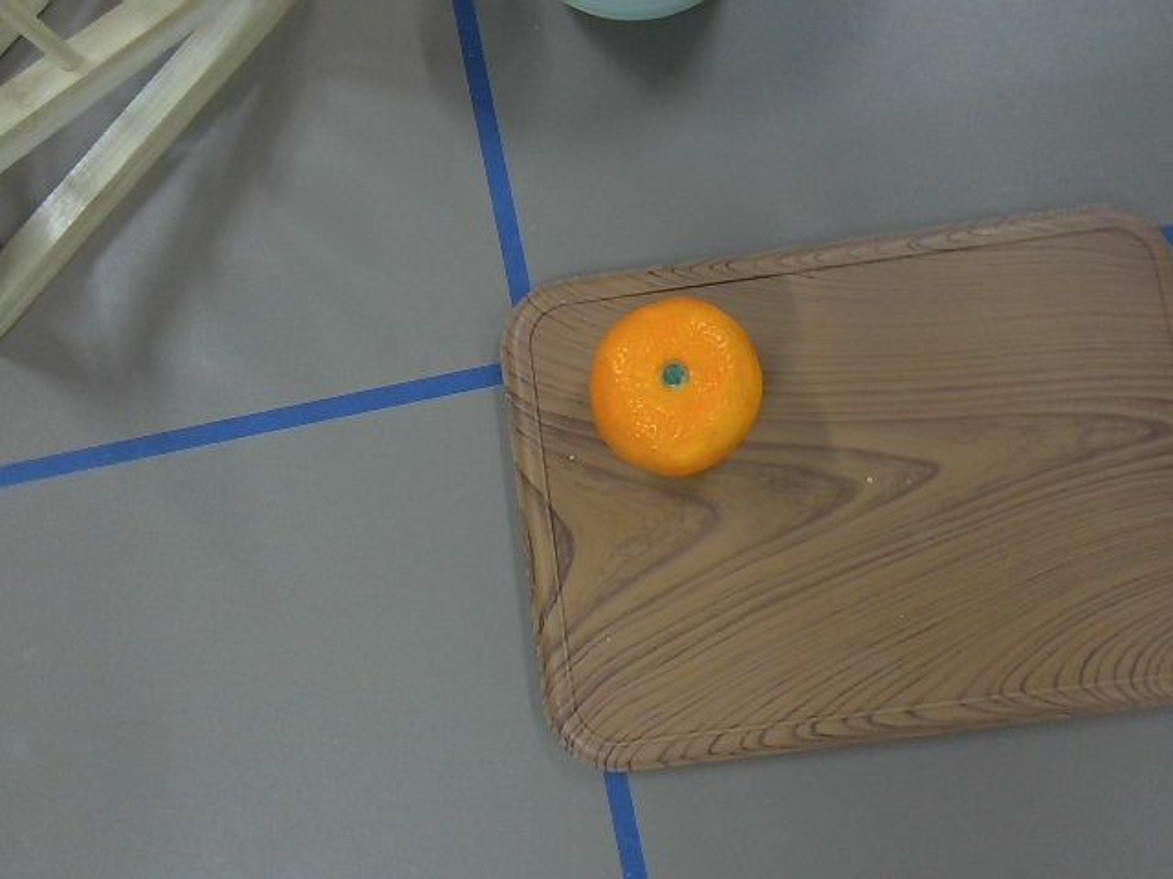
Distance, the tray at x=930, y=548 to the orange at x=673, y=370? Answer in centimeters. My estimate is 14.2 centimeters.
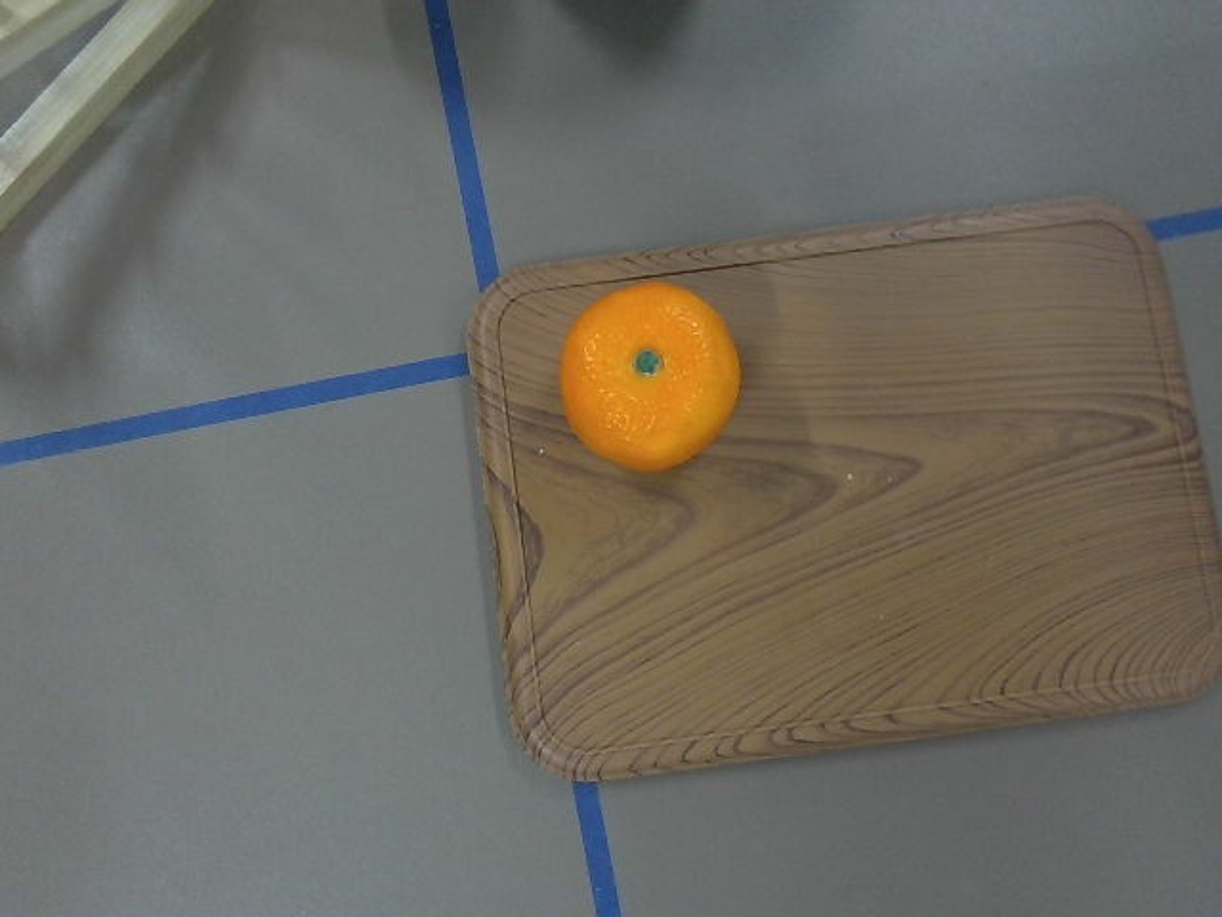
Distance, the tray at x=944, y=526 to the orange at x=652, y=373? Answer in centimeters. My estimate is 14.6 centimeters.
